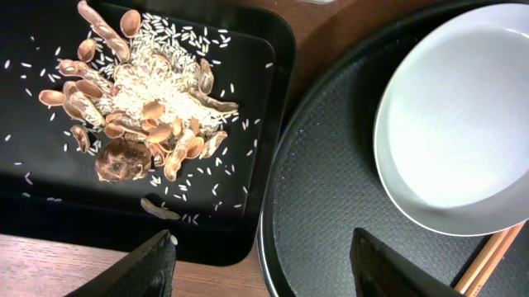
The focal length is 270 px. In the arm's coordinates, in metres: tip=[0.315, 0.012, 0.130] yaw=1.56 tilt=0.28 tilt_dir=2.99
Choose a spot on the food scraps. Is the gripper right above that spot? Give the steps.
Food scraps: pixel (141, 107)
Where the gripper would land: (258, 161)
Error right in the image ~ -0.089 m
Error up in the image ~ 0.044 m
Image right, in the arm's axes = (cos(yaw), sin(yaw)) = (cos(1.56), sin(1.56)) = (0.011, 1.000)
Image up, in the arm's axes = (-sin(yaw), cos(yaw)) = (-1.000, 0.011)
Move = error right * image right + error up * image up = -0.089 * (0.011, 1.000) + 0.044 * (-1.000, 0.011) = (-0.045, -0.089) m
Target = tip + move = (0.315, 0.012) + (-0.045, -0.089) = (0.270, -0.077) m
Distance to move = sqrt((-0.045)**2 + (-0.089)**2) = 0.100 m
Lined up (within 0.02 m)? 0.100 >= 0.02, so no
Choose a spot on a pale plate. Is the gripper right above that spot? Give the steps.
Pale plate: pixel (463, 124)
Where the gripper would land: (258, 161)
Error right in the image ~ 0.180 m
Error up in the image ~ 0.032 m
Image right, in the arm's axes = (cos(yaw), sin(yaw)) = (cos(1.56), sin(1.56)) = (0.011, 1.000)
Image up, in the arm's axes = (-sin(yaw), cos(yaw)) = (-1.000, 0.011)
Move = error right * image right + error up * image up = 0.180 * (0.011, 1.000) + 0.032 * (-1.000, 0.011) = (-0.030, 0.180) m
Target = tip + move = (0.315, 0.012) + (-0.030, 0.180) = (0.285, 0.192) m
Distance to move = sqrt((-0.030)**2 + 0.180**2) = 0.182 m
Lined up (within 0.02 m)? 0.182 >= 0.02, so no
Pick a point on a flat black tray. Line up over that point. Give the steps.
Flat black tray: pixel (50, 205)
Where the gripper would land: (258, 161)
Error right in the image ~ -0.175 m
Error up in the image ~ -0.039 m
Image right, in the arm's axes = (cos(yaw), sin(yaw)) = (cos(1.56), sin(1.56)) = (0.011, 1.000)
Image up, in the arm's axes = (-sin(yaw), cos(yaw)) = (-1.000, 0.011)
Move = error right * image right + error up * image up = -0.175 * (0.011, 1.000) + (-0.039) * (-1.000, 0.011) = (0.037, -0.175) m
Target = tip + move = (0.315, 0.012) + (0.037, -0.175) = (0.352, -0.163) m
Distance to move = sqrt(0.037**2 + (-0.175)**2) = 0.179 m
Lined up already (within 0.02 m)? 0.179 >= 0.02, so no
